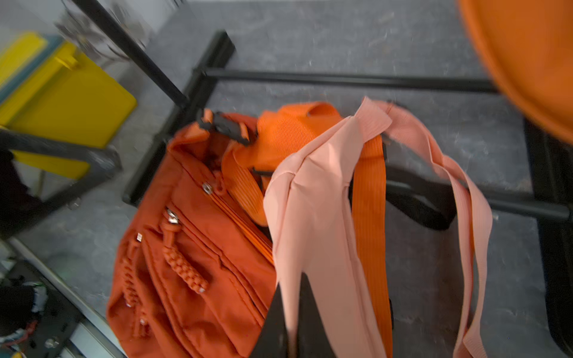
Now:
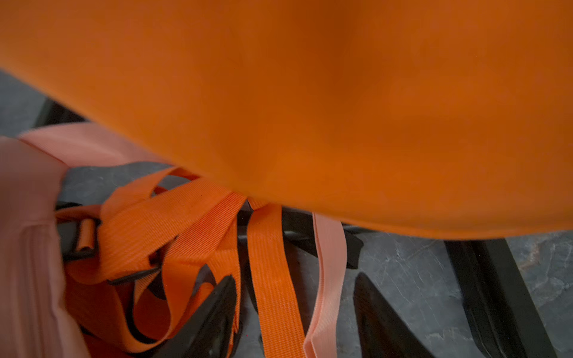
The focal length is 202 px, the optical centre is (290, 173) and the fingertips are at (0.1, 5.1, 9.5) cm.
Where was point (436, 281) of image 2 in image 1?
[520, 270]
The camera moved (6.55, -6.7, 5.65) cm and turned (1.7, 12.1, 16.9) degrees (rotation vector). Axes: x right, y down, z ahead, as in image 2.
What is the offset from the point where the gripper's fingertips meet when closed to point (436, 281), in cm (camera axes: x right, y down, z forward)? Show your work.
In image 1: (520, 270)
Lens distortion: small
Corrected for the turn = (520, 270) rotated by (-1.7, -12.1, -16.9) degrees = (456, 205)
Parallax in y = 205 - 281 = -76 px
Pixels from centre = 205 - 173 = 32 px
Depth = (focal length * move down - pixels from centre * move ahead) / parallax = (202 * (-6.7) - 32 * 5.65) / (-76) = (-1353.4 - 180.8) / (-76) = -1534.2 / (-76) = 20.2 cm
Right of the camera ~ 14.6 cm
Down from the camera ~ 10.2 cm
From the fingertips = (right, down, depth) - fingertips = (14.6, 10.2, 20.2) - (0.1, 5.1, 9.5) = (14.5, 5.1, 10.7) cm
Would closing now pinch that exact spot? no
